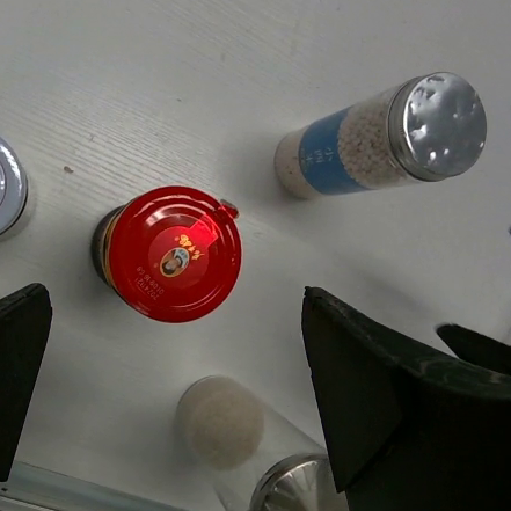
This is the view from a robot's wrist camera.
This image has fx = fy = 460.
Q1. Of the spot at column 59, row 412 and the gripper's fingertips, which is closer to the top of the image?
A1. the gripper's fingertips

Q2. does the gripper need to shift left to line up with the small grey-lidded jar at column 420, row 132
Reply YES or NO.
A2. NO

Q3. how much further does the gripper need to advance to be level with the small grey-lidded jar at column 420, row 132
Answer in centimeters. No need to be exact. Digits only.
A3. 11

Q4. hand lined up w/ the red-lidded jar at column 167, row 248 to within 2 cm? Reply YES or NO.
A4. NO

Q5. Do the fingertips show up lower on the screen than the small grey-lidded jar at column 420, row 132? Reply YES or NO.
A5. YES

